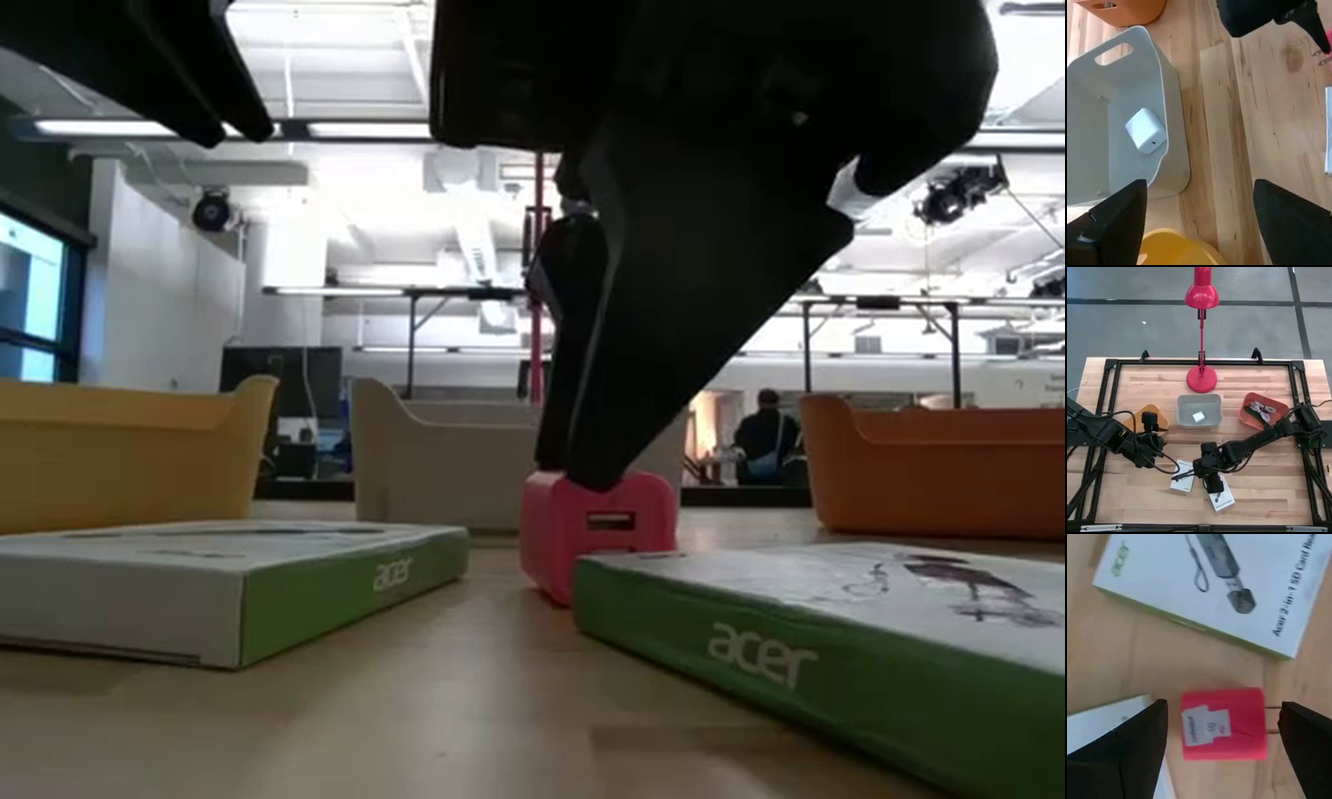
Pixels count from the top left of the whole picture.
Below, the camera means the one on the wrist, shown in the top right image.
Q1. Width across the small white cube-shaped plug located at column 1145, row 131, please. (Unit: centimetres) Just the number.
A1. 4.2

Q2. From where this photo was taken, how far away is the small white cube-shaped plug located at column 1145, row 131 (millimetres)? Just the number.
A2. 327

